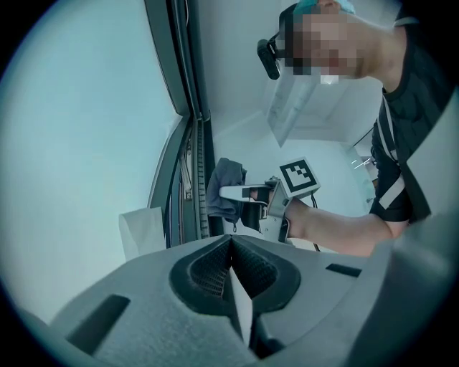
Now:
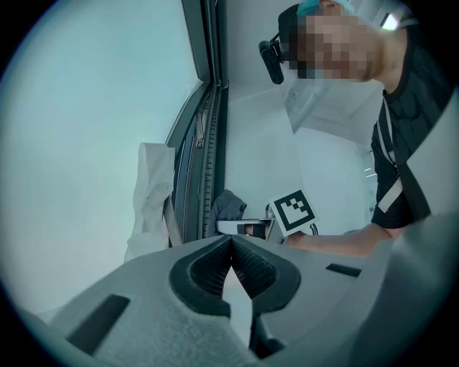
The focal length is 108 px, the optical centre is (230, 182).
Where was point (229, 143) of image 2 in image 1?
hidden
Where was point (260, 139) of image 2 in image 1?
[255, 174]
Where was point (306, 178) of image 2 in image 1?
hidden
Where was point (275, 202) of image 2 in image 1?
moved
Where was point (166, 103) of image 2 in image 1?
[142, 152]
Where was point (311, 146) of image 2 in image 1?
[299, 156]
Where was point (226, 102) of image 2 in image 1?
[210, 136]
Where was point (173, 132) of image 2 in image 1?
[156, 184]
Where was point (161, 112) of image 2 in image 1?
[137, 165]
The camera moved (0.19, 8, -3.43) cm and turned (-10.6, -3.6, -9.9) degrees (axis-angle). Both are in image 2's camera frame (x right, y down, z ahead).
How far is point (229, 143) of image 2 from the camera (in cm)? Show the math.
Match in image 1: hidden, so can't triangulate
Depth by eye ≈ 35.8 cm
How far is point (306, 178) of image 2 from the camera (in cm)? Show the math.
Match in image 1: hidden, so can't triangulate
Depth by eye ≈ 125.6 cm
